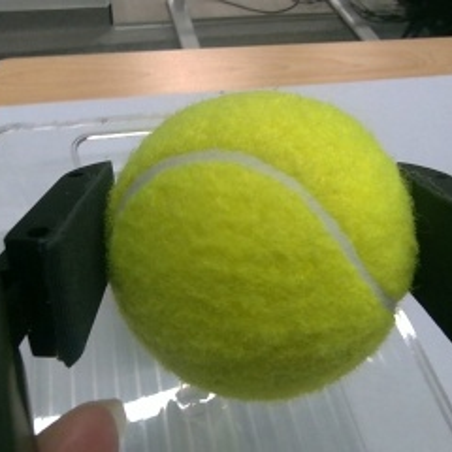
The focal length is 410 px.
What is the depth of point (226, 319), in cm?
7.9
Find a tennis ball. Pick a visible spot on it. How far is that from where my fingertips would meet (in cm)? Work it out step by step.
Where the fingertips would meet: at (243, 208), depth: about 10.8 cm
Tennis ball: at (262, 245), depth: about 7.6 cm
Ahead = object depth - fingertip depth = 7.6 - 10.8 = -3.2 cm
Right of the fingertips: about 0.2 cm
Down from the fingertips: about 0.8 cm
Total distance = sqrt(ahead^2 + right^2 + down^2) = sqrt((-3.2)^2 + 0.2^2 + 0.8^2) = 3.3 cm
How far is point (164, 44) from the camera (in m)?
1.590
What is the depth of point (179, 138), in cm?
8.4
